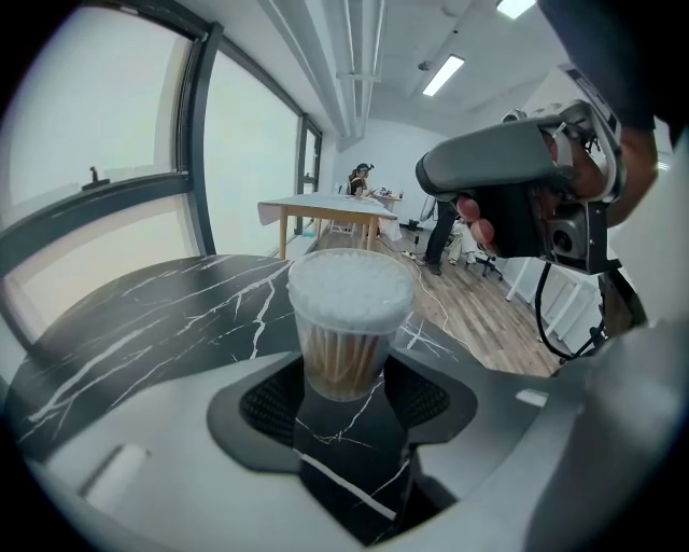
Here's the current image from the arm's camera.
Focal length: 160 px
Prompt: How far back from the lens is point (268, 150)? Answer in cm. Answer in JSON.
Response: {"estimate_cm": 121.1}

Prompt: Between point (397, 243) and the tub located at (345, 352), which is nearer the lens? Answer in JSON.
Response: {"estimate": "tub located at (345, 352)"}

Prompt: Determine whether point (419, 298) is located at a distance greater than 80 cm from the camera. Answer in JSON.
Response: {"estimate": true}

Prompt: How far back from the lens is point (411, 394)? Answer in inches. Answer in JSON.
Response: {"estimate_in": 3.0}

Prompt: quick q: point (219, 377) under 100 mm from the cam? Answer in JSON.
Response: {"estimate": true}

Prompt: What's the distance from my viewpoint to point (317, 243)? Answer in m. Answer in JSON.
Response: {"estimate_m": 2.445}

